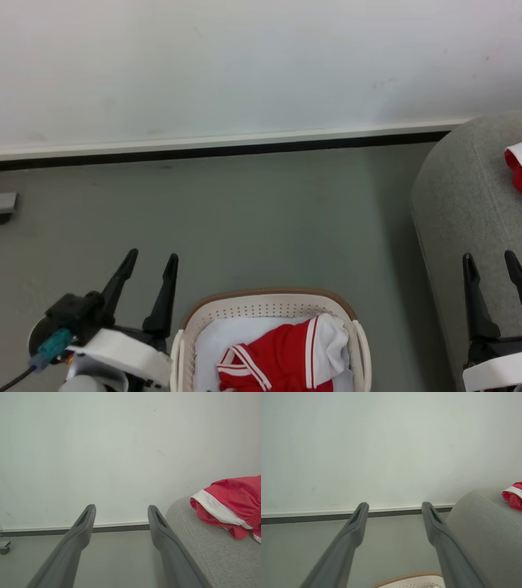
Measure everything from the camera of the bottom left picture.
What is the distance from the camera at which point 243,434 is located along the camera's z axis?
54.4 centimetres

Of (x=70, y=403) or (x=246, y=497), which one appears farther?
(x=70, y=403)

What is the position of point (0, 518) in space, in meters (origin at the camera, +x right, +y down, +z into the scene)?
(-0.809, 0.173, 0.758)

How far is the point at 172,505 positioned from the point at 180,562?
393 mm

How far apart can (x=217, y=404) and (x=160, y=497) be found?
16.53 inches

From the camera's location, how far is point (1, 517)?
2.480 ft

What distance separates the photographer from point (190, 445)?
57.0cm

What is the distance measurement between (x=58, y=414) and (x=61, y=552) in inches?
24.49

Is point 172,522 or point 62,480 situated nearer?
point 172,522

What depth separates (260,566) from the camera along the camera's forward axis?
7.43 inches

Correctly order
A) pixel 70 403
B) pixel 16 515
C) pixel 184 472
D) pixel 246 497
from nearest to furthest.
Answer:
pixel 246 497
pixel 70 403
pixel 184 472
pixel 16 515

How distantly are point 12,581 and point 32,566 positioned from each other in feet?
0.318

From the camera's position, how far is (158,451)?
0.582m

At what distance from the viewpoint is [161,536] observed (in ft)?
0.256

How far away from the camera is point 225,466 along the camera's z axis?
60.1 cm

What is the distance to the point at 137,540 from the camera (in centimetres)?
70.0

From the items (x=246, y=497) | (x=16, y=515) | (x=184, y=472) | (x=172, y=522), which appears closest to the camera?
(x=246, y=497)

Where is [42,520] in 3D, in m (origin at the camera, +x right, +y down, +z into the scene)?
(-0.530, 0.183, 0.759)

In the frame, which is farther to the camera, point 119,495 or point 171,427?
point 119,495

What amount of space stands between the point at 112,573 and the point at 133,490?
0.388 meters

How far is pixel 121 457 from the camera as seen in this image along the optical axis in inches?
23.50

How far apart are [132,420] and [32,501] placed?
668mm

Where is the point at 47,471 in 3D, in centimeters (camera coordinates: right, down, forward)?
(-39.9, -9.0, 62.8)
